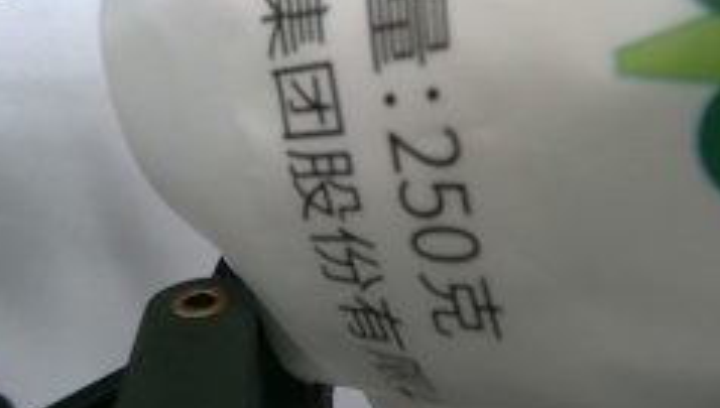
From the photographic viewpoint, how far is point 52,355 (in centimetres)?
19.4

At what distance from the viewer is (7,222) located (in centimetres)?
23.6

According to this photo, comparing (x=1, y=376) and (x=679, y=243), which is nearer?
(x=679, y=243)

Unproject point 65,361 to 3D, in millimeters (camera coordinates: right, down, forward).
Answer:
(-84, 44, 191)

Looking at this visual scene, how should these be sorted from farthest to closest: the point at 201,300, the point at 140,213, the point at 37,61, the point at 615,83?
the point at 37,61, the point at 140,213, the point at 201,300, the point at 615,83

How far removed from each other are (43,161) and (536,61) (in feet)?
0.811

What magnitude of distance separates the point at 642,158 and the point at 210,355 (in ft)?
0.157

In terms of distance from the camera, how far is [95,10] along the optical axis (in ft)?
1.094

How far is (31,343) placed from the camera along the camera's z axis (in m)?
0.198

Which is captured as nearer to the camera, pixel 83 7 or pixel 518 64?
pixel 518 64

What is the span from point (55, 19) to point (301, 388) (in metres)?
0.311

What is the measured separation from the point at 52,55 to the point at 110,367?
18.5cm

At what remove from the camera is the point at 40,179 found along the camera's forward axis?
0.817 ft

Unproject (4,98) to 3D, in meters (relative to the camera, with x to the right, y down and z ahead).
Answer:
(-0.158, -0.047, 0.292)

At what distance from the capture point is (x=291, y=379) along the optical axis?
88mm

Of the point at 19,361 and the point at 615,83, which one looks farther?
the point at 19,361

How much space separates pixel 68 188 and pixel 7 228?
0.024 m

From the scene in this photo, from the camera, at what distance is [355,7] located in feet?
0.186

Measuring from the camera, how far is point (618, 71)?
4.7cm

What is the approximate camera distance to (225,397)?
0.217 ft

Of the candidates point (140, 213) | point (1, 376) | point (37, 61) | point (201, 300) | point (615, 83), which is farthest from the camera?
point (37, 61)

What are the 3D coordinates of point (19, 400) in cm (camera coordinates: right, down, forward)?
(-9.3, 5.3, 18.5)
